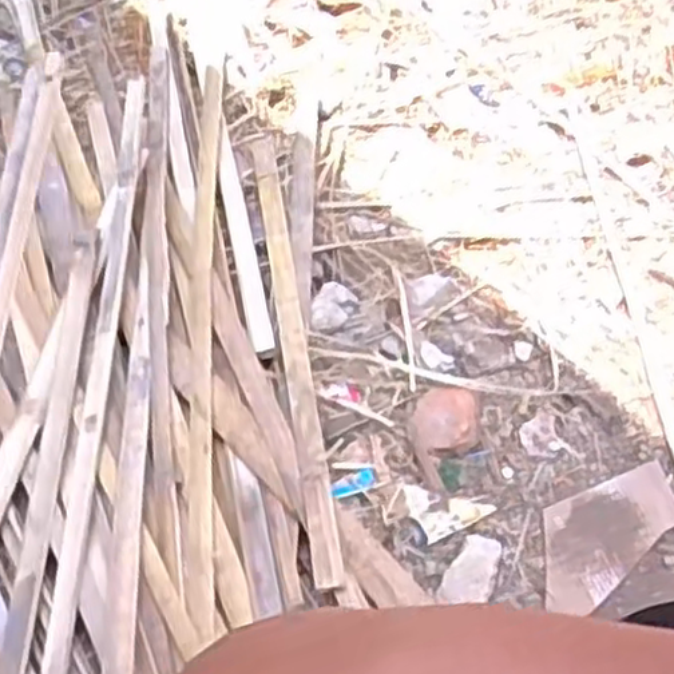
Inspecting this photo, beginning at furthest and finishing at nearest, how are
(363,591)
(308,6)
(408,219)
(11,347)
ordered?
(308,6) > (408,219) > (11,347) > (363,591)

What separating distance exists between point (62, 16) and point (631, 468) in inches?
37.00

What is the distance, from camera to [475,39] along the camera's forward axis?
120.3 cm

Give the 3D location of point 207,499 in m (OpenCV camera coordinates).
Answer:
(-0.112, 0.141, 0.825)

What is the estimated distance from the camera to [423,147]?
1.091 meters

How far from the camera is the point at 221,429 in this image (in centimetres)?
86.1

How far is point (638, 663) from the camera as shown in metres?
0.261

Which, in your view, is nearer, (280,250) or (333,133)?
(280,250)

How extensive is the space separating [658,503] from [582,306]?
0.225 m

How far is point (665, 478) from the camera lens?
85.6 cm

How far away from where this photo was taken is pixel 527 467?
0.879 m

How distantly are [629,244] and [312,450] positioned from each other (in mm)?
432

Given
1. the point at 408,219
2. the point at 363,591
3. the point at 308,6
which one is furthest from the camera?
the point at 308,6

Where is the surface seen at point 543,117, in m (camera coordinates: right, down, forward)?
(0.247, -0.264, 1.122)

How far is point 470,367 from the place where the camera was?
3.057 feet

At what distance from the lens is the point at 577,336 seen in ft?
3.098

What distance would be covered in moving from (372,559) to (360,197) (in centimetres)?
44.2

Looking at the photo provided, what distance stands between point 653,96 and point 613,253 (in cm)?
26.8

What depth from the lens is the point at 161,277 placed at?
929mm

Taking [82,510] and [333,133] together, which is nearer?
[82,510]

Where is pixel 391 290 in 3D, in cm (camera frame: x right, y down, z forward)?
(5.6, -4.7, 96.6)

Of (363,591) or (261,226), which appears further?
(261,226)

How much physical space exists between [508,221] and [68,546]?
560 millimetres
